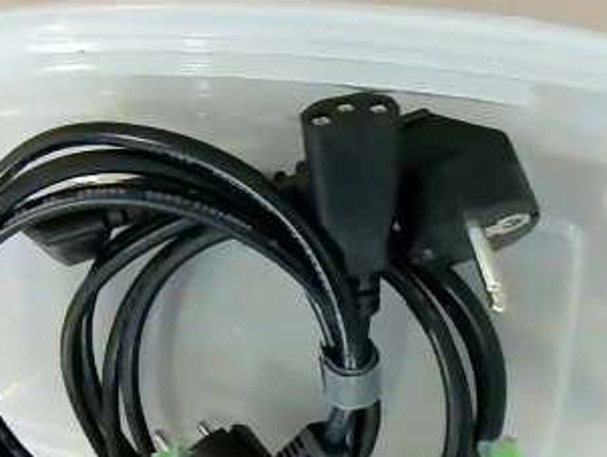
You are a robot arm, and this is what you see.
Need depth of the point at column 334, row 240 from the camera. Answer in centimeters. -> 18.2 centimeters
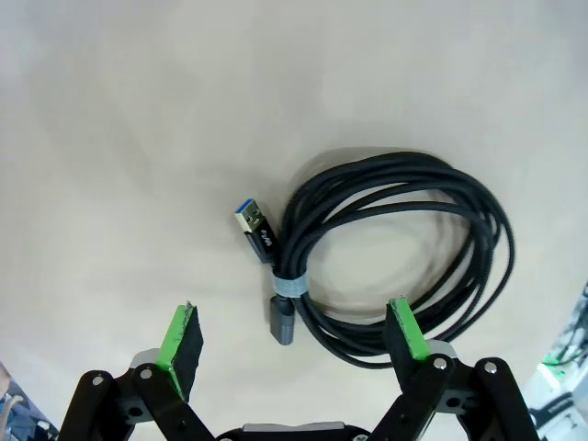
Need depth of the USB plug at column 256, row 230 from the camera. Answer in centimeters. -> 16.3 centimeters
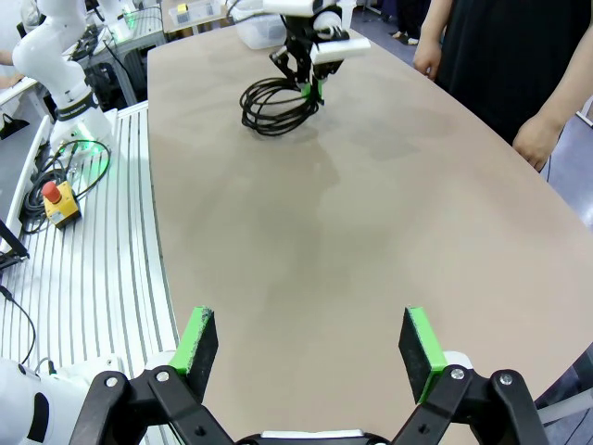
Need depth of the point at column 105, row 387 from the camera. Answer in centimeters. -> 8.1 centimeters
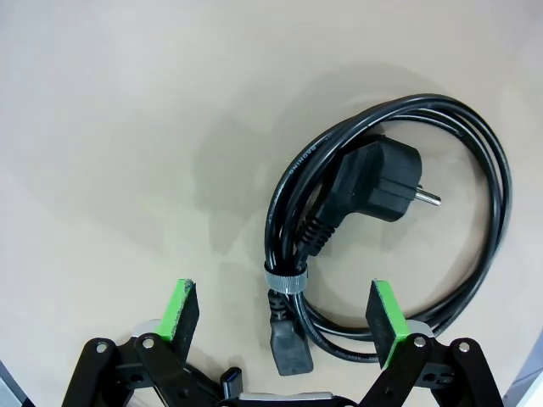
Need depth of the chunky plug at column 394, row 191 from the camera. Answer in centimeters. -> 12.0 centimeters
